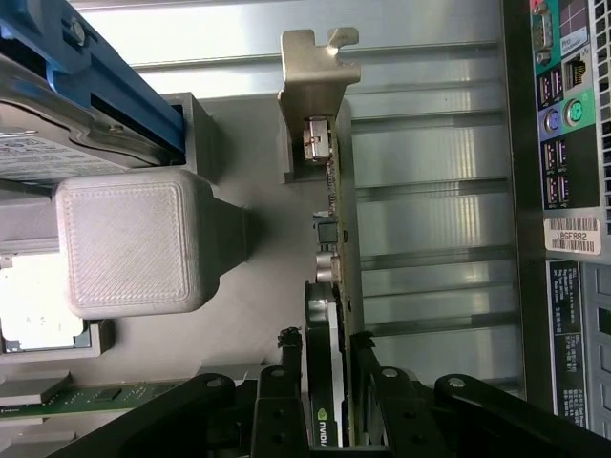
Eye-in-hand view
In the comparison between the gpu at pixel 336,239 and the grey holder block at pixel 130,242, the closer to the camera is the grey holder block.
In the comparison between the point at 332,226 and the point at 201,190, the closer to the camera is the point at 201,190.
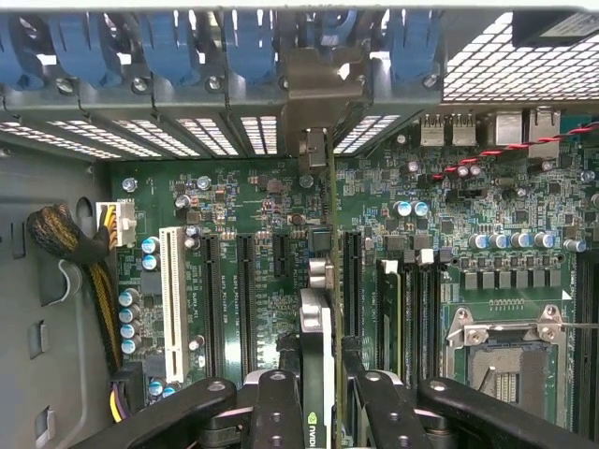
In the comparison between the processor socket at pixel 505,360 and the gpu at pixel 315,326, the closer to the camera is the gpu.
In the comparison between the blue clips at pixel 249,42 and the motherboard at pixel 253,196, the closer to the camera is the blue clips.
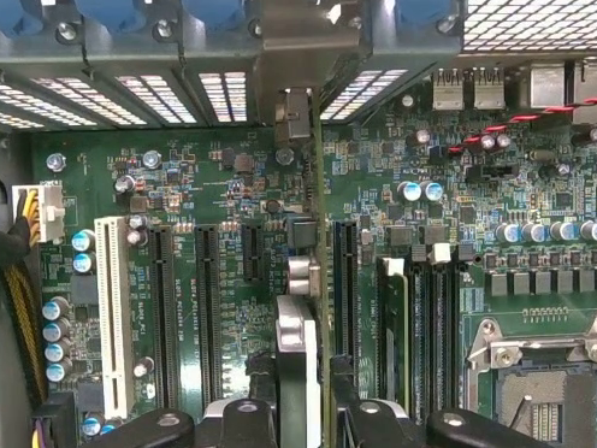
In the comparison between the gpu at pixel 297,375 and the green motherboard at pixel 205,200, the closer to the camera is the gpu.
In the comparison between the point at 521,24 and the point at 394,360, the closer to the camera is the point at 521,24.
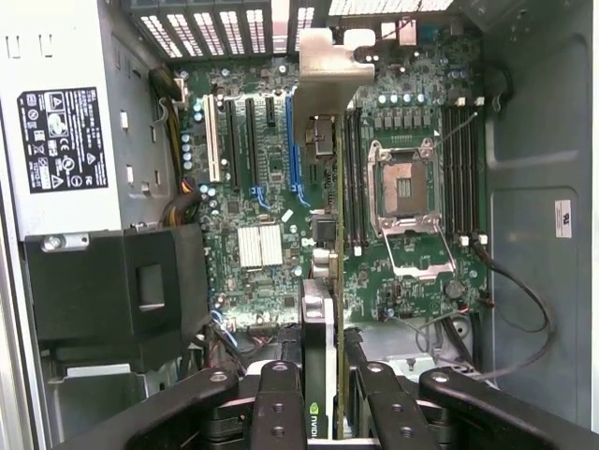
In the comparison between the CPU socket at pixel 405,188 and the gpu at pixel 317,323, the closer to the camera is the gpu.
In the comparison between the point at 156,373 and the point at 281,223, the closer to the camera is the point at 156,373.
